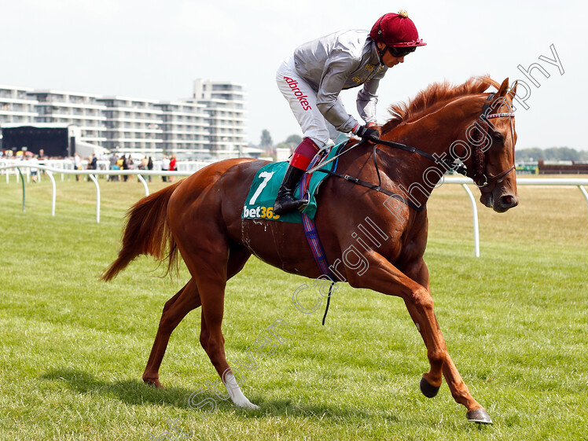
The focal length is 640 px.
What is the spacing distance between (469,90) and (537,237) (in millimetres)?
9534

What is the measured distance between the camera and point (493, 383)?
393 centimetres

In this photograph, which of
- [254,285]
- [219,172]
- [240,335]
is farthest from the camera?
[254,285]

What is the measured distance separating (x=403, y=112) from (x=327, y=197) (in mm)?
699

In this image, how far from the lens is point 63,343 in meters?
4.84

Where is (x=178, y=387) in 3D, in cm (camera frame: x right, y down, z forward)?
(-73, 105, 404)

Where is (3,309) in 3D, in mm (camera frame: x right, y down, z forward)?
(-2647, 810, 5875)

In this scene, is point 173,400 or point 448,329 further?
point 448,329

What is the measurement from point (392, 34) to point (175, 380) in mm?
2520

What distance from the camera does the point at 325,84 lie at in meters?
3.60

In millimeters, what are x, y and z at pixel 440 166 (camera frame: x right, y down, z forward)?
(813, -301, 3529)

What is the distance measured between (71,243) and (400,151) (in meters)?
7.14

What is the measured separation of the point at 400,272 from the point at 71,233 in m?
8.33

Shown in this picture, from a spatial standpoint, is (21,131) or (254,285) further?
(21,131)

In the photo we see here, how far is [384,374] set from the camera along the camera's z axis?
4.14 m

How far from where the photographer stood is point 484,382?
3.94 m

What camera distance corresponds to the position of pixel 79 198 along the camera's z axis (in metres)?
20.2

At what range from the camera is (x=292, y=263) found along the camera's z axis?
384 cm

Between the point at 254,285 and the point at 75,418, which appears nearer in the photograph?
the point at 75,418

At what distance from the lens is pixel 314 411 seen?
354cm

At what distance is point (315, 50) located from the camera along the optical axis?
12.6ft

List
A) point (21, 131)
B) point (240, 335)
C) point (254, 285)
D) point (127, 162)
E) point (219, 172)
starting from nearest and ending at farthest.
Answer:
point (219, 172)
point (240, 335)
point (254, 285)
point (127, 162)
point (21, 131)

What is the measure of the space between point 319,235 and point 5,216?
1082cm
